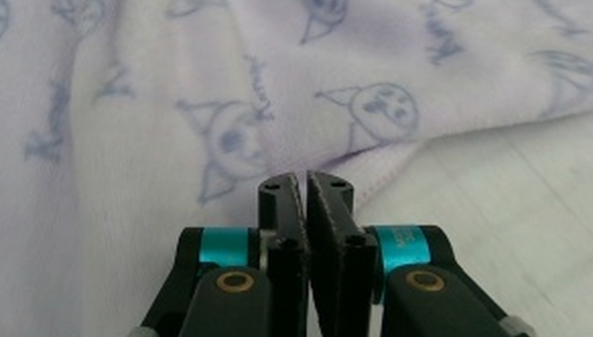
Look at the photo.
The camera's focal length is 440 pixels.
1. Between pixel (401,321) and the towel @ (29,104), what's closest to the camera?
pixel (401,321)
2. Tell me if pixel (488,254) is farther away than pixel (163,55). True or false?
False.
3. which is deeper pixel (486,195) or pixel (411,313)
pixel (486,195)
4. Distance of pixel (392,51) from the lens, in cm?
15.3
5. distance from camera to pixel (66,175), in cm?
12.5
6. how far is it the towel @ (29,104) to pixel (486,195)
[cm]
14.3
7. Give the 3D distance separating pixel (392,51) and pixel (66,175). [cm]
11.1
